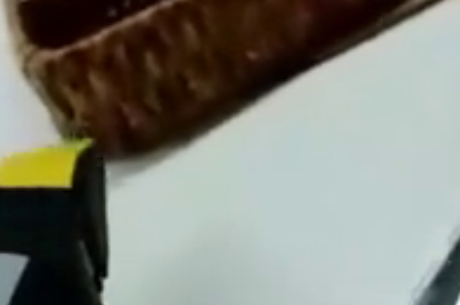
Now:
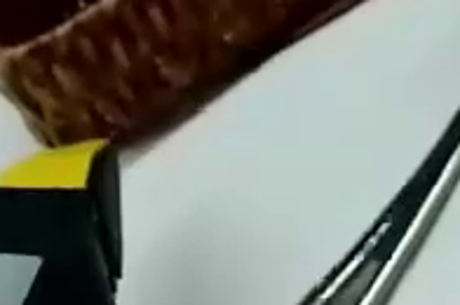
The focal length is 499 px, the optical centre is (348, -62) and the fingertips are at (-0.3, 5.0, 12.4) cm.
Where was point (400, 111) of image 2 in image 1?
[418, 145]
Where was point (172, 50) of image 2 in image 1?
[200, 64]
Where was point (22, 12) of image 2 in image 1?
[55, 18]
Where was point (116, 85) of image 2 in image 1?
[146, 94]
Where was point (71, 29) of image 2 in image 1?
[108, 37]
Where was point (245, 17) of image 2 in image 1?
[268, 38]
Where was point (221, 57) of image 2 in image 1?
[244, 74]
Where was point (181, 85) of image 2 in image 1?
[205, 98]
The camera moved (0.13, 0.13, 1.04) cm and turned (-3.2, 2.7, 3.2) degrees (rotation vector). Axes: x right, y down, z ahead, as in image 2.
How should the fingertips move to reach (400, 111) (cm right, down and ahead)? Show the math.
Same point in image 1: (418, 145)
Lens distortion: too large to triangulate
Depth by eye ≈ 15.7 cm
Right of the camera ≈ 1.7 cm
Down from the camera ≈ 5.7 cm
Offset = (right, down, depth) - fingertips = (1.7, 5.7, 15.7) - (-0.3, 5.0, 12.4) = (2.0, 0.7, 3.3) cm
Would closing now pinch that exact spot? no
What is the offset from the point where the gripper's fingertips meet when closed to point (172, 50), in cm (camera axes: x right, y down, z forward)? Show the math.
Same point in image 1: (200, 64)
Lens distortion: too large to triangulate
Depth by eye ≈ 17.1 cm
Right of the camera ≈ -6.4 cm
Down from the camera ≈ 4.1 cm
Offset = (right, down, depth) - fingertips = (-6.4, 4.1, 17.1) - (-0.3, 5.0, 12.4) = (-6.1, -0.9, 4.7) cm
Would closing now pinch that exact spot? no
